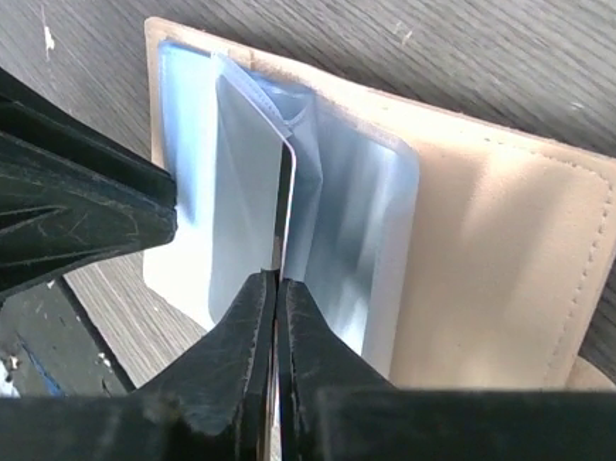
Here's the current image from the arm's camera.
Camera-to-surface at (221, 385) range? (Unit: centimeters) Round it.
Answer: 8 centimeters
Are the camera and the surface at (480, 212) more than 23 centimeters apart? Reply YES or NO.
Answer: NO
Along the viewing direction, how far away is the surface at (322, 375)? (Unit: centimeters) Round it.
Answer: 9 centimeters
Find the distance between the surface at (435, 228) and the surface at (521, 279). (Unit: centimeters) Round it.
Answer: 2 centimeters
